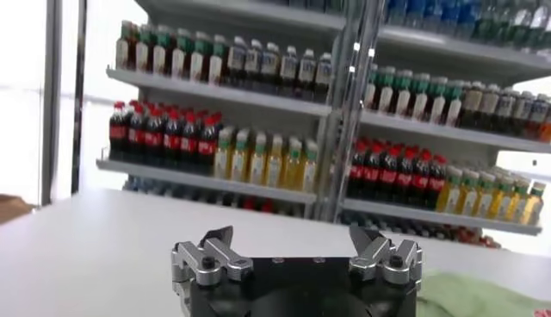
The image puts pixel (118, 125) at a depth of 111.5 centimeters.
The image puts pixel (463, 28) at a depth of 115.8 centimeters.
The image puts pixel (220, 177) at a depth of 115.6 centimeters.
The image puts pixel (71, 285) at a depth of 34.8 centimeters.
The image puts pixel (496, 204) at a depth of 119.4 centimeters.
The image puts pixel (216, 199) at a depth of 133.7 centimeters.
Measured from the camera, pixel (483, 33) is 116.4 centimeters away.
The segment joining pixel (463, 28) and pixel (71, 285) has a length of 148.5 centimeters.
